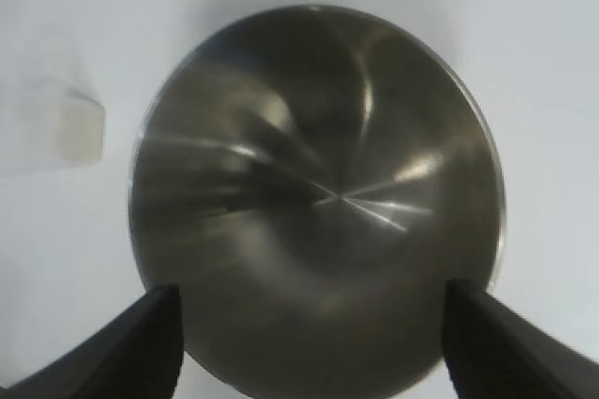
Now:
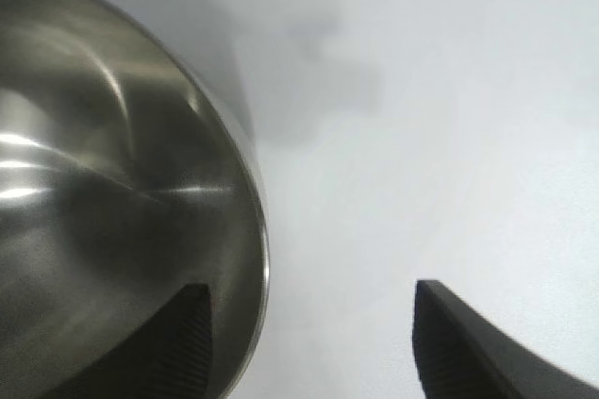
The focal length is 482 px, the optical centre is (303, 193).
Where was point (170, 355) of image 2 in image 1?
on the gripper
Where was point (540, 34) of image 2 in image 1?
[548, 28]
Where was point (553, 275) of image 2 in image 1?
[586, 235]
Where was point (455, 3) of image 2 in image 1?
[476, 11]
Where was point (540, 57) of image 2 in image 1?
[550, 45]
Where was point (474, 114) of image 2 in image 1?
[499, 95]
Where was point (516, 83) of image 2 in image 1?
[532, 68]
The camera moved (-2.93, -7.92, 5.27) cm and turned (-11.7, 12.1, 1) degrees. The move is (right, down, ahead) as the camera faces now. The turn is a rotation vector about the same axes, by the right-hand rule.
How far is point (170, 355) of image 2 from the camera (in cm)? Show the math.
Match in image 1: it moves with the camera, so can't triangulate
Depth by eye ≈ 9.0 cm
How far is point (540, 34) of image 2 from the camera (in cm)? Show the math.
Match in image 1: (548, 28)
Lens distortion: small
With the camera's turn undone = (548, 28) rotated by (11.7, -12.1, -1) degrees = (443, -76)
Parallax in y = -76 - 34 = -110 px
Pixels from centre = -76 - 193 = -269 px
Depth = (focal length × move down - pixels from centre × move ahead) / parallax = (482 × (-7.92) - (-269) × 5.27) / (-110) = (-3817.44 - (-1417.63)) / (-110) = -2399.81 / (-110) = 21.8 cm
